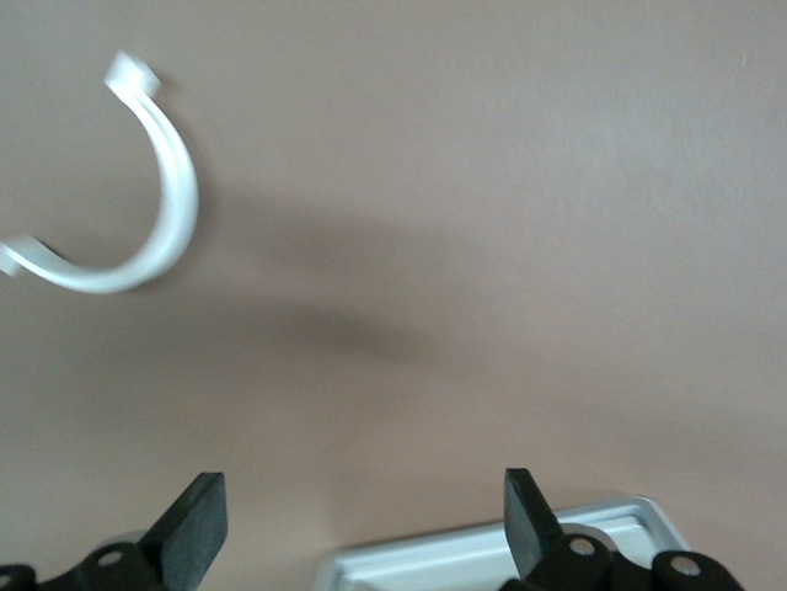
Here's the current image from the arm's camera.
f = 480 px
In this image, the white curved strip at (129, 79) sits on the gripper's left.
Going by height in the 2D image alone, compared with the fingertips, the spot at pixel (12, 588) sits lower.
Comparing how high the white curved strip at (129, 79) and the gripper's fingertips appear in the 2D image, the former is higher.
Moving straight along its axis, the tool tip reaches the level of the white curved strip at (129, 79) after 17.8 cm.
